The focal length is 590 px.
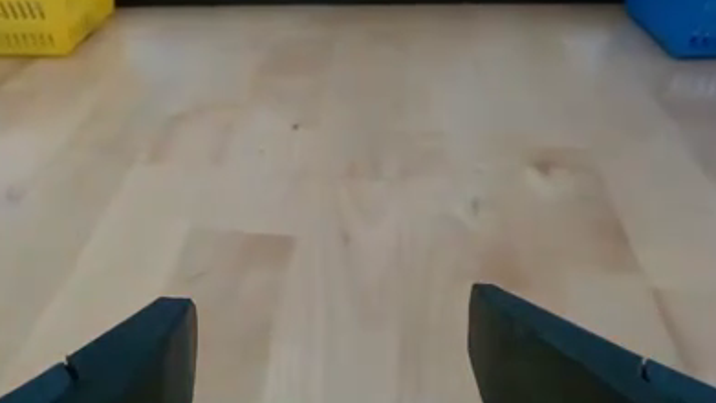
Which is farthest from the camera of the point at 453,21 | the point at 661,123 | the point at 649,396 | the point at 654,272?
the point at 453,21

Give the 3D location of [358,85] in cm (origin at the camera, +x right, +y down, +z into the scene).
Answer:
(-0.1, -7.0, 36.4)

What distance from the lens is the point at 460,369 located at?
210mm

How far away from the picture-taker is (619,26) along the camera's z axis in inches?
16.74

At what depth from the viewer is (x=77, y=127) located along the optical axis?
32.6 centimetres

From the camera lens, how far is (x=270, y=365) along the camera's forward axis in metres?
0.208

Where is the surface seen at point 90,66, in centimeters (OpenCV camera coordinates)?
(-18.5, -9.3, 38.9)

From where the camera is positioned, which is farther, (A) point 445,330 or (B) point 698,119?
(B) point 698,119

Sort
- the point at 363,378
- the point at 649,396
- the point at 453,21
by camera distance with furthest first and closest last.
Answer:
the point at 453,21 → the point at 363,378 → the point at 649,396

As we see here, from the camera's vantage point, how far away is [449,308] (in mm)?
228

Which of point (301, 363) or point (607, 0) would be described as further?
point (607, 0)

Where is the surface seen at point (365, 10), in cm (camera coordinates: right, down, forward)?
(0.4, -14.6, 45.9)

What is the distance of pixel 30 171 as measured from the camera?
0.293m

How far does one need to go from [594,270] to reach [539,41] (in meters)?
0.212

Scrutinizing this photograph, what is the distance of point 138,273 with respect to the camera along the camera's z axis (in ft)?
0.782

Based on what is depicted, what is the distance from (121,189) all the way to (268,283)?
0.329 ft

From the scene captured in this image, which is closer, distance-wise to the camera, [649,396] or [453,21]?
[649,396]

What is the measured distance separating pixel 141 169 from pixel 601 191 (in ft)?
0.723

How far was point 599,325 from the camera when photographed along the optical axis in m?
0.224

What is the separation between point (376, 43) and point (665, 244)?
0.228 meters

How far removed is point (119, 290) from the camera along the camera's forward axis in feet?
0.757

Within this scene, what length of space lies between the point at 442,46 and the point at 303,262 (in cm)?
21.7

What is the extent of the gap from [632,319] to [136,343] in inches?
7.75
